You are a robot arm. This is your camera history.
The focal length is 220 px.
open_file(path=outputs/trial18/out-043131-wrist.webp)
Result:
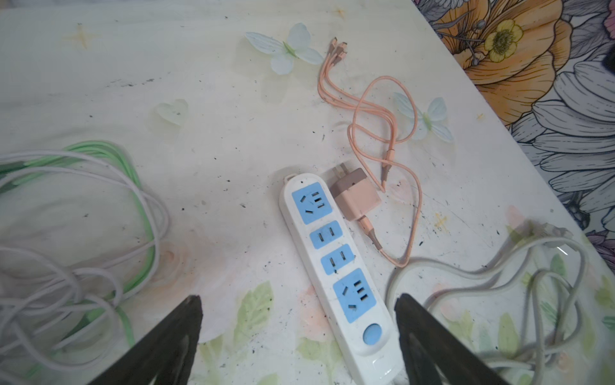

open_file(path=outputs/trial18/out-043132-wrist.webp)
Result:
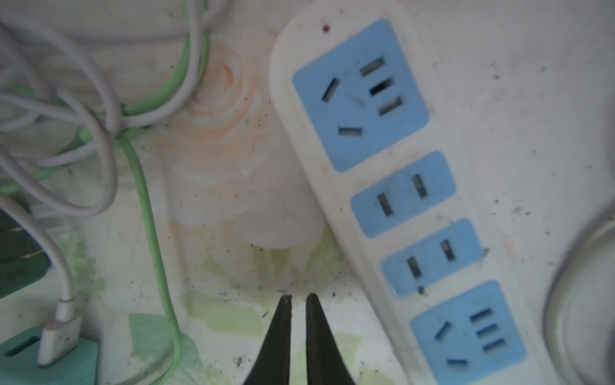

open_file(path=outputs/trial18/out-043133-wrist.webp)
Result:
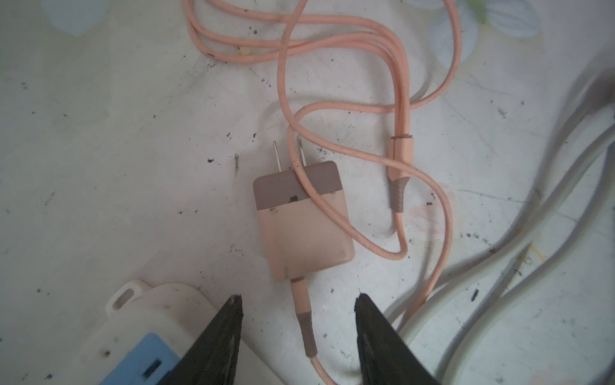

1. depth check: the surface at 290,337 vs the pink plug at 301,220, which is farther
The surface at 290,337.
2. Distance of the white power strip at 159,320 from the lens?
Approximately 3.5 inches.
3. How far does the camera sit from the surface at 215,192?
Approximately 4.7 inches.
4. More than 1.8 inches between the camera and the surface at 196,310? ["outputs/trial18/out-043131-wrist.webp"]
Yes.
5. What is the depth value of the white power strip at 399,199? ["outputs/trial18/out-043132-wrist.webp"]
Approximately 2.9 inches.
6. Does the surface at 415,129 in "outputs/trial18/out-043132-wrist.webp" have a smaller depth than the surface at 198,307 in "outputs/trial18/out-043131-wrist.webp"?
Yes.
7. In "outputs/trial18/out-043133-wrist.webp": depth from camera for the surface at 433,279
Approximately 4.9 inches.
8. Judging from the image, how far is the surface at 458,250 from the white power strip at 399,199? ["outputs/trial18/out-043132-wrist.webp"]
Approximately 1.1 inches.
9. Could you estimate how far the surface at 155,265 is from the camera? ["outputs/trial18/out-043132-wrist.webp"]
Approximately 4.0 inches.
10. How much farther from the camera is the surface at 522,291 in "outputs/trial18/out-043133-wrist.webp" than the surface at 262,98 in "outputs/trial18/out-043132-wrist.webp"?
1.2 inches.
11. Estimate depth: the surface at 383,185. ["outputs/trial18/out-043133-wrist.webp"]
Approximately 5.1 inches.
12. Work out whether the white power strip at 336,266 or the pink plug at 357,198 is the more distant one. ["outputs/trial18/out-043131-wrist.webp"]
The pink plug.
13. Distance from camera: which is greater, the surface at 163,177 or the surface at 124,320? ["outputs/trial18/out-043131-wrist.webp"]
The surface at 163,177.
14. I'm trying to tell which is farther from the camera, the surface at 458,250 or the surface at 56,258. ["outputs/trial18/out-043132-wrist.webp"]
The surface at 56,258.
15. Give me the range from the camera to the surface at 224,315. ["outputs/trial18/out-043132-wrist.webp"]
Approximately 4.5 inches.
